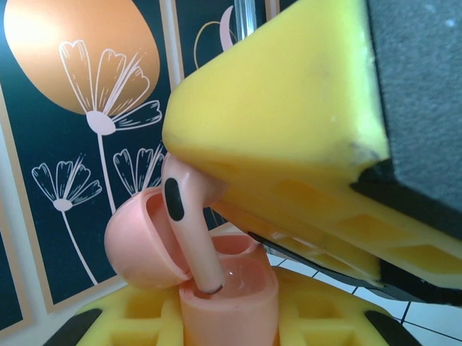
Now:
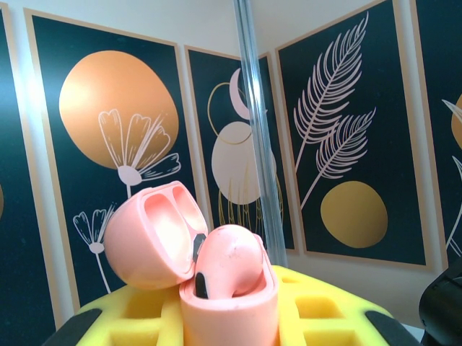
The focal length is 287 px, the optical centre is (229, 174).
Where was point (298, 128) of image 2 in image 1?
hidden
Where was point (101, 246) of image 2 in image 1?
[68, 203]
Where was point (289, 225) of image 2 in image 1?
hidden
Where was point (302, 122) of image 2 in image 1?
hidden
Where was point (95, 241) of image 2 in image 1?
[61, 197]
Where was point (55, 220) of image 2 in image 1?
[9, 172]
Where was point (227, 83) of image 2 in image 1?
[217, 23]
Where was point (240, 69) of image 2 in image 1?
[232, 7]
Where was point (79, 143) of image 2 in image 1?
[35, 80]
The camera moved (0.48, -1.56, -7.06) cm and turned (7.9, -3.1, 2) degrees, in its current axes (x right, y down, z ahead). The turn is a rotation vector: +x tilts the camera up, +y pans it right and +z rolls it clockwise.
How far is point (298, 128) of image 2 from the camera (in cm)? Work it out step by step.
Match in image 1: hidden, so can't triangulate
Depth by eye ≈ 83.4 cm
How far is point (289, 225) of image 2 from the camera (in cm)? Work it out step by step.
Match in image 1: hidden, so can't triangulate
Depth by eye ≈ 90.3 cm
